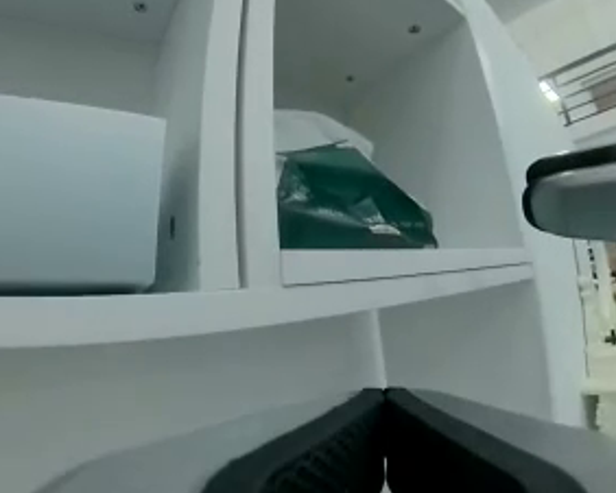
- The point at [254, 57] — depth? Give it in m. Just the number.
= 0.147
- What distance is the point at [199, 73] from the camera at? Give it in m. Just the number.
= 0.141
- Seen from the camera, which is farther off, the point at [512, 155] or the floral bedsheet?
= Floral bedsheet not visible.
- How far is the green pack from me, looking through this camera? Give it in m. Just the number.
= 0.203
